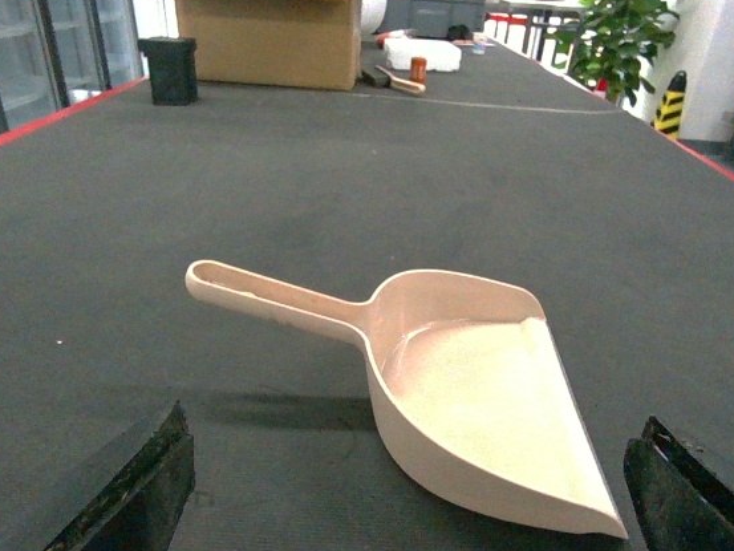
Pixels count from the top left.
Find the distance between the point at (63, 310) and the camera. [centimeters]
47.2
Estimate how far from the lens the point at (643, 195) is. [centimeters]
78.5
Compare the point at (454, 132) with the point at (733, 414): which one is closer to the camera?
point at (733, 414)
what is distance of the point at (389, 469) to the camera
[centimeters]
32.8
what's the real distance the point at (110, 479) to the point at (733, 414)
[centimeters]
43.2
